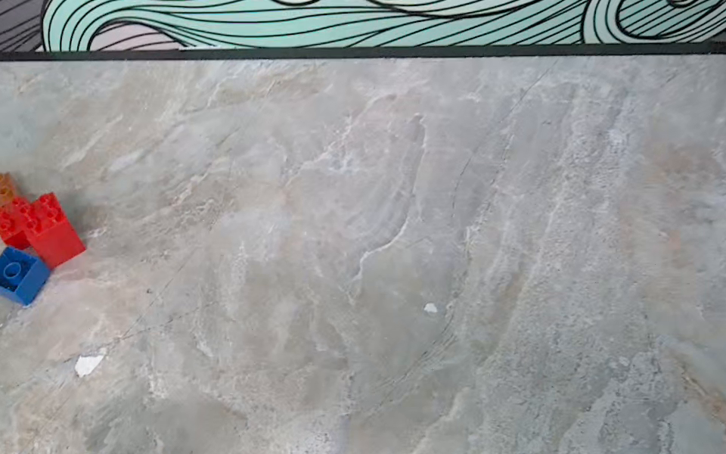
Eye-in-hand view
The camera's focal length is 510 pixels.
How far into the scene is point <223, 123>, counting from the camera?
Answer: Estimated at 47.4 centimetres.
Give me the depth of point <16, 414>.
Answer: That's 29.4 centimetres.
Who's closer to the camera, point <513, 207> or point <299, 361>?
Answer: Closer: point <299, 361>
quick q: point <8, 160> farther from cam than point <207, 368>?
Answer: Yes
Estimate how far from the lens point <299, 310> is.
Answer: Depth: 37.1 centimetres.
